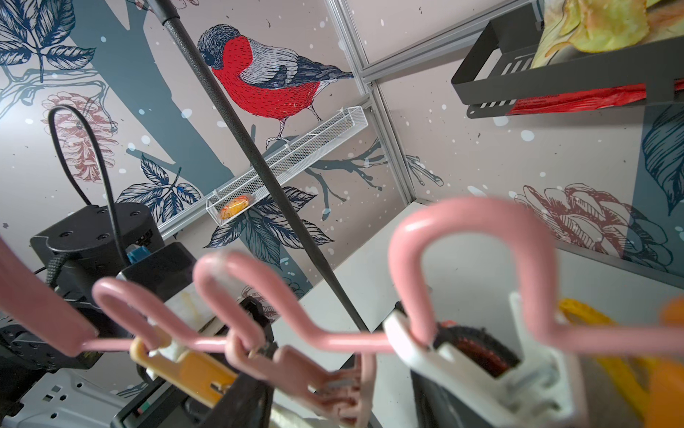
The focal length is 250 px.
Let me know the depth of the spot at pixel (214, 11). No need to be exact. ~56cm
how far away is the spot at pixel (196, 308) from the camera in this shot
No need to be exact. ~12cm
is the spot at pixel (536, 186) more distant from the lens than the spot at pixel (265, 246) No
From where this photo was taken, how far away is the spot at pixel (621, 171)? No need to be exact. ~40cm
What's nearer the camera in this picture, the spot at pixel (556, 147) or the spot at pixel (170, 160)? The spot at pixel (556, 147)
